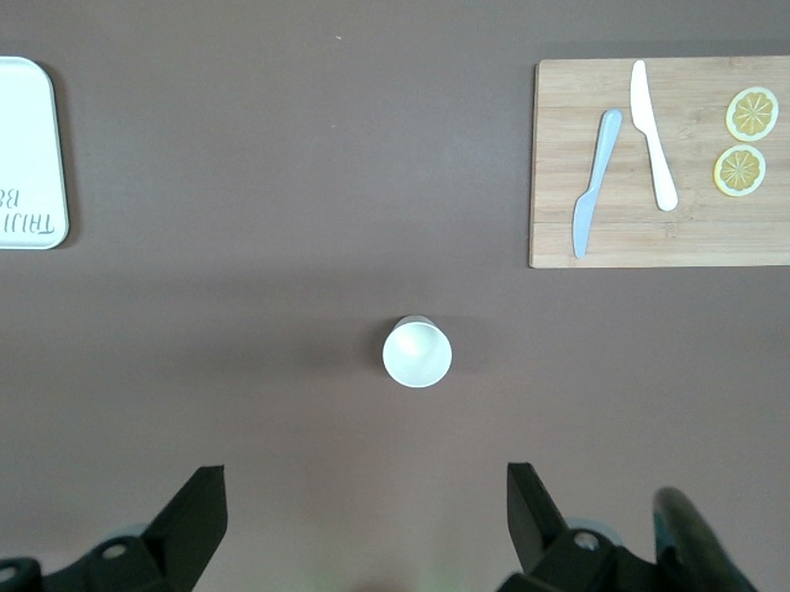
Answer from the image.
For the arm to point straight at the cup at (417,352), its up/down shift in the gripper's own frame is 5.0 cm down.
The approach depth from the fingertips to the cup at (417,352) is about 39.5 cm.
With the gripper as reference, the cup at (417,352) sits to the right.
